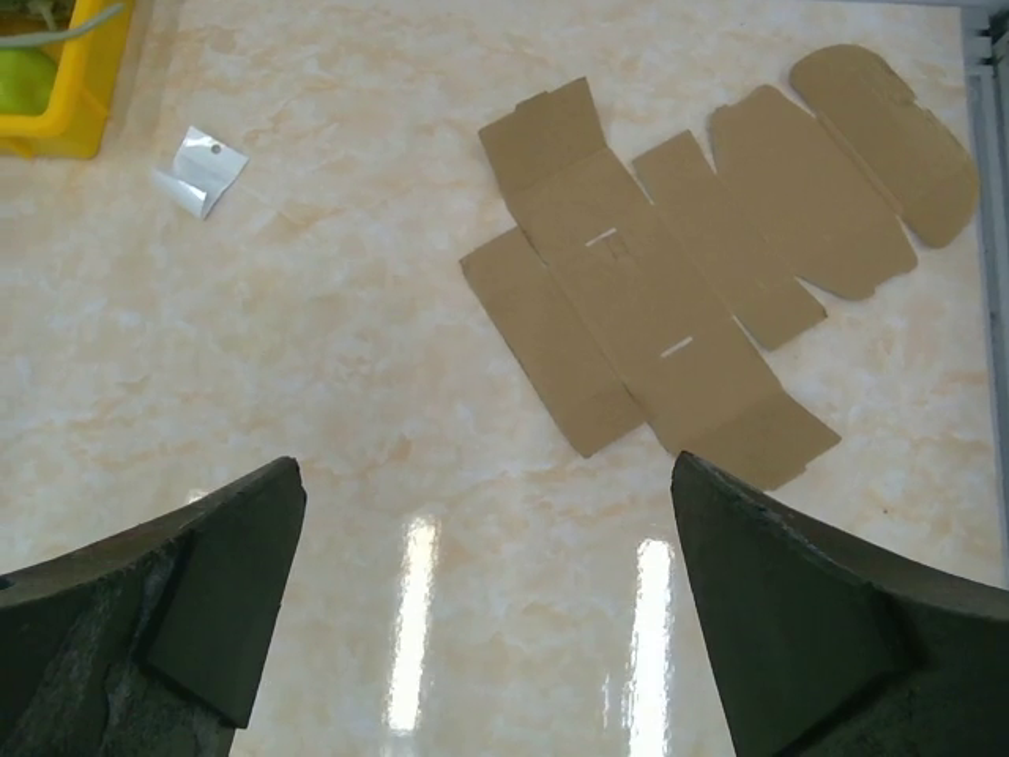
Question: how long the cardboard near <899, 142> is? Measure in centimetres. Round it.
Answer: 18

